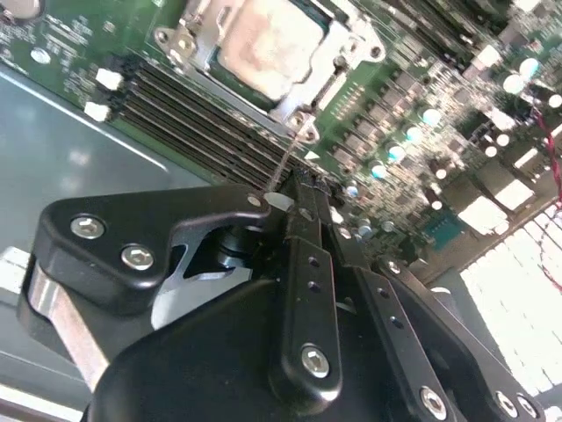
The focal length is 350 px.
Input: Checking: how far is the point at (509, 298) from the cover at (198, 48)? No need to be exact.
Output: 20 centimetres
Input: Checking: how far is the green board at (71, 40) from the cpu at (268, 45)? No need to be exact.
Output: 10 centimetres
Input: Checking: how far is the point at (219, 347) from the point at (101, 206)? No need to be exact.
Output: 4 centimetres
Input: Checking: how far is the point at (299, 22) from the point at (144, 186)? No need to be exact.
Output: 13 centimetres
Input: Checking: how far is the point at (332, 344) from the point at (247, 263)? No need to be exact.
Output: 5 centimetres
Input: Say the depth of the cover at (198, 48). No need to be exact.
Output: 17 centimetres
